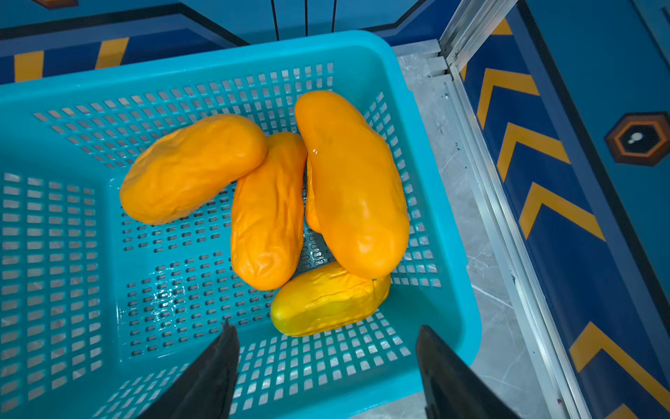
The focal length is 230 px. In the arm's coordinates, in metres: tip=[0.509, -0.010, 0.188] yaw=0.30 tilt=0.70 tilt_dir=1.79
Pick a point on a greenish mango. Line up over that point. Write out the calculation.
Greenish mango: at (329, 301)
Going straight down, the gripper lands at: (320, 299)
Error right in the picture ≈ 0.008 m
Error up in the picture ≈ -0.002 m
Picture right, in the arm's axes = (cos(yaw), sin(yaw)) = (cos(0.30), sin(0.30)) = (0.955, 0.296)
Picture up, in the arm's axes = (-sin(yaw), cos(yaw)) = (-0.296, 0.955)
Move = error right · picture right + error up · picture up = 0.008 · (0.955, 0.296) + (-0.002) · (-0.296, 0.955) = (0.008, 0.000) m
Goal = tip + move = (0.509, -0.010) + (0.008, 0.000) = (0.517, -0.010) m
Distance to move = √(0.008² + 0.000²) = 0.008 m
Lined up before the move (within 0.02 m)? 0.008 < 0.02, so yes
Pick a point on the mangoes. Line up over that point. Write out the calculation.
Mangoes: at (268, 211)
Going straight down, the gripper lands at: (320, 299)
Error right in the picture ≈ -0.048 m
Error up in the picture ≈ 0.070 m
Picture right, in the arm's axes = (cos(yaw), sin(yaw)) = (cos(0.30), sin(0.30)) = (0.955, 0.296)
Picture up, in the arm's axes = (-sin(yaw), cos(yaw)) = (-0.296, 0.955)
Move = error right · picture right + error up · picture up = -0.048 · (0.955, 0.296) + 0.070 · (-0.296, 0.955) = (-0.067, 0.053) m
Goal = tip + move = (0.509, -0.010) + (-0.067, 0.053) = (0.442, 0.043) m
Distance to move = √((-0.067)² + 0.053²) = 0.085 m
Lined up before the move (within 0.02 m)? 0.085 ≥ 0.02, so no
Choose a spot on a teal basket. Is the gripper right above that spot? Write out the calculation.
Teal basket: at (66, 203)
Going straight down, the gripper lands at: (320, 299)
Error right in the picture ≈ -0.240 m
Error up in the picture ≈ 0.077 m
Picture right, in the arm's axes = (cos(yaw), sin(yaw)) = (cos(0.30), sin(0.30)) = (0.955, 0.296)
Picture up, in the arm's axes = (-sin(yaw), cos(yaw)) = (-0.296, 0.955)
Move = error right · picture right + error up · picture up = -0.240 · (0.955, 0.296) + 0.077 · (-0.296, 0.955) = (-0.252, 0.002) m
Goal = tip + move = (0.509, -0.010) + (-0.252, 0.002) = (0.257, -0.008) m
Distance to move = √((-0.252)² + 0.002²) = 0.252 m
Lined up (within 0.02 m)? 0.252 ≥ 0.02, so no
